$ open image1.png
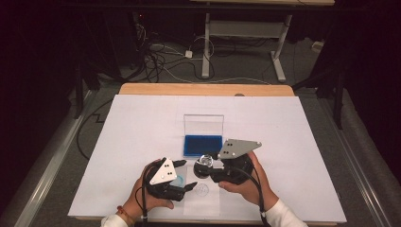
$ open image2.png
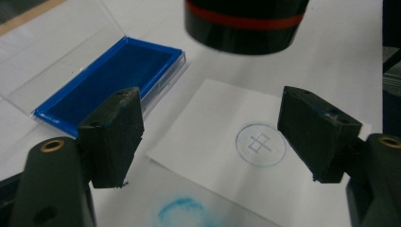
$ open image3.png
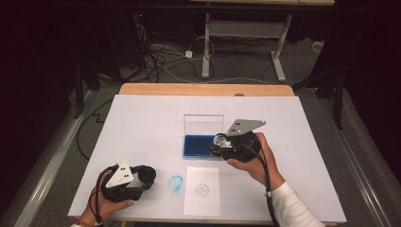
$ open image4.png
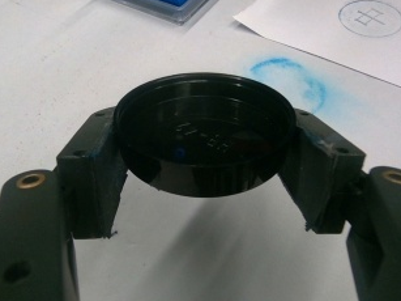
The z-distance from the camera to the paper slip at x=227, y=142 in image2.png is 17.0 centimetres.
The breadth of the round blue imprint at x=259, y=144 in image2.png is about 3.9 centimetres.
